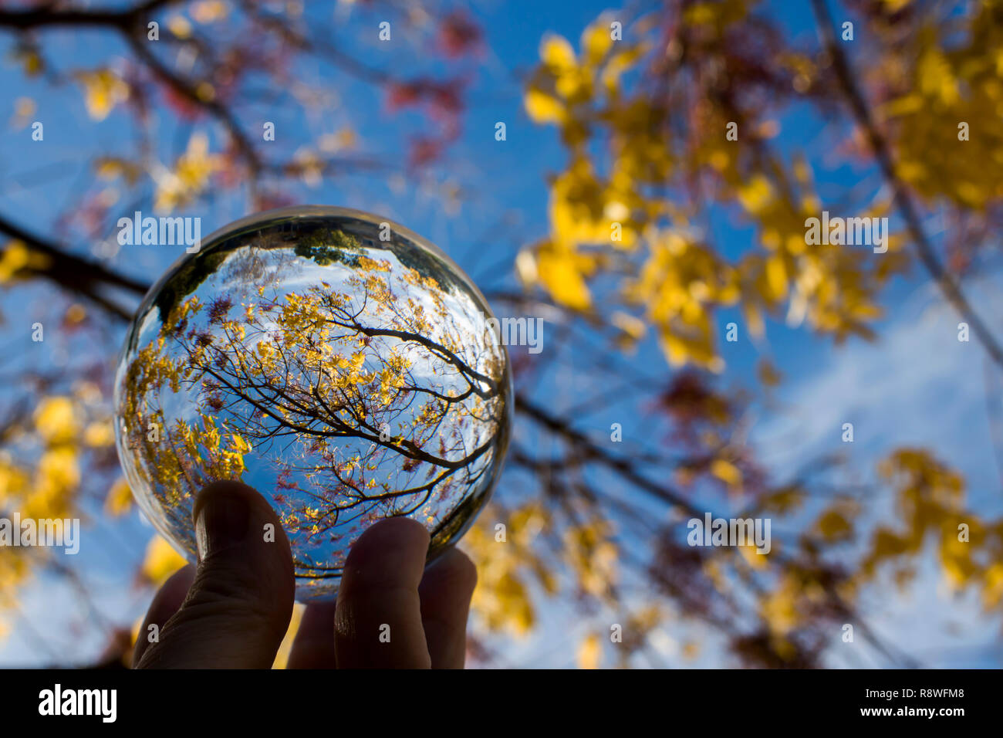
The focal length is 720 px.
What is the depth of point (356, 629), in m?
0.148
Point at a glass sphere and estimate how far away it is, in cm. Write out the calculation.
Position in the image: (314, 384)
Opposite edges: (119, 373), (510, 397)
Apparent size = sqrt((510 - 119)^2 + (397 - 373)^2) = 392 px
Physical size ≈ 8.0 cm
Depth = focal length * physical size / apparent size = 720 * 8.0 / 392 = 14.7 cm
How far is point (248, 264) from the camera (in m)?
0.149
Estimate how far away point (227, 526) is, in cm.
14.2
